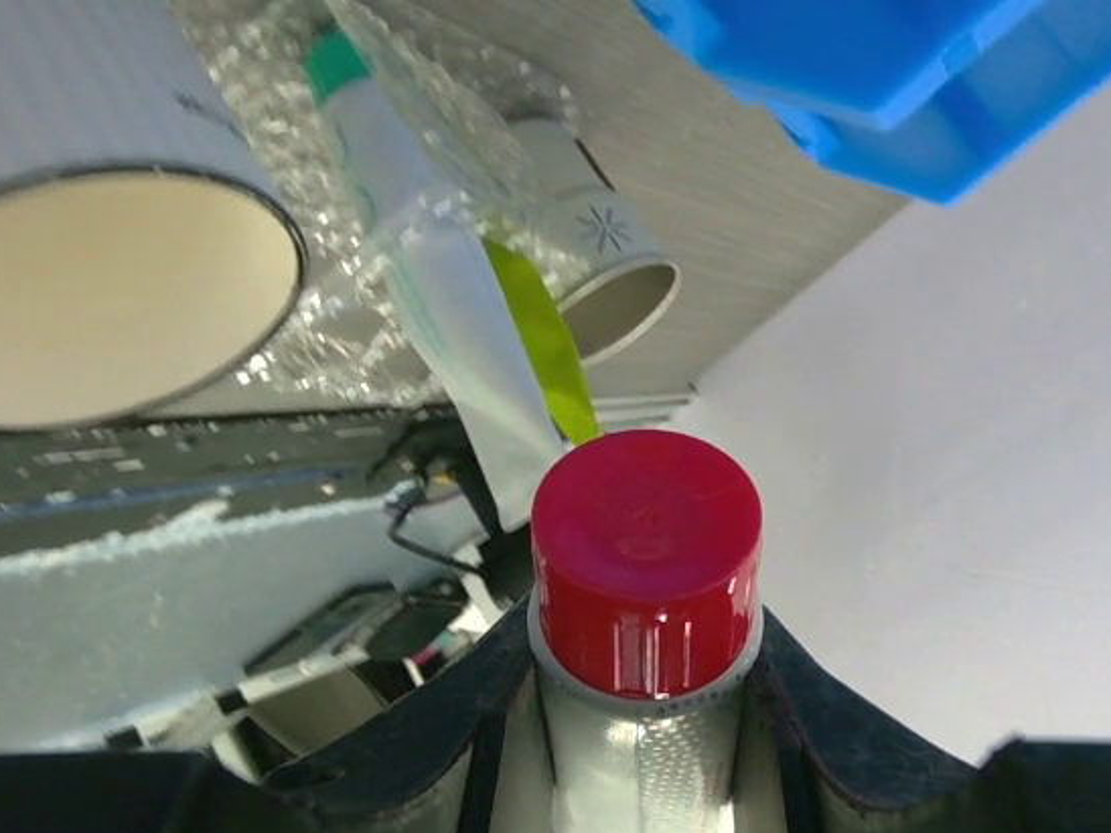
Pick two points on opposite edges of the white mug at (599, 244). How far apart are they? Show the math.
Actual size ~ 10.3 cm
Edges: (541, 117), (640, 335)
Apparent size = sqrt((640 - 541)**2 + (335 - 117)**2) = 239 px
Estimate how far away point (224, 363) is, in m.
0.228
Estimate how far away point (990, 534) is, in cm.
78.3
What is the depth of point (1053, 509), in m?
0.755
